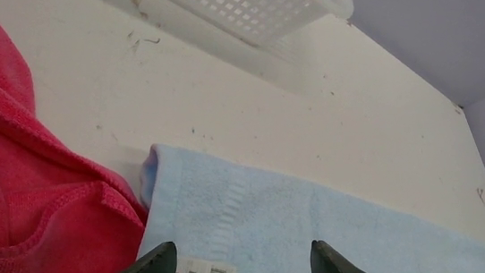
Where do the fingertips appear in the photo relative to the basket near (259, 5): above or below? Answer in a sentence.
In the photo, the fingertips are below the basket near (259, 5).
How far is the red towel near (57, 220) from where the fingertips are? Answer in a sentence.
From the end effector fingertips to the red towel near (57, 220) it is 10.4 cm.
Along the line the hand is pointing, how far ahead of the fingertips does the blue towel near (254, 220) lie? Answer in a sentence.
Moving straight along its axis, the tool tip reaches the level of the blue towel near (254, 220) after 9.8 cm.
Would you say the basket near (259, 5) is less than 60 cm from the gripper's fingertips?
yes
